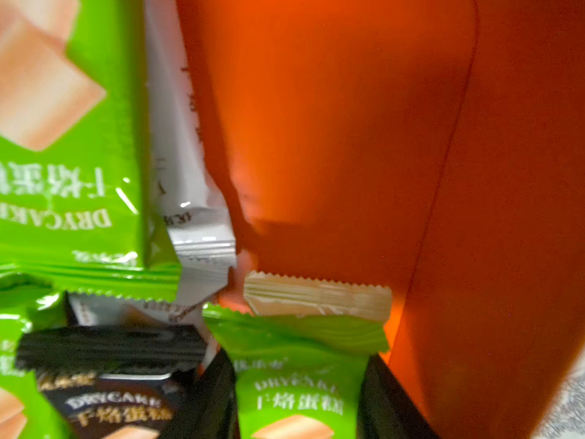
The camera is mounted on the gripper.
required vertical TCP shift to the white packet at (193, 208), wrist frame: 50 millimetres up.
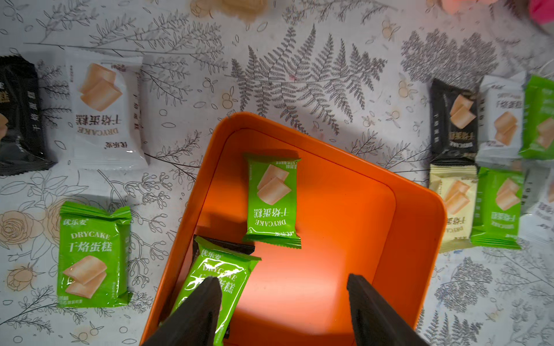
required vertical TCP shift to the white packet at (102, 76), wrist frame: 83 millimetres up.
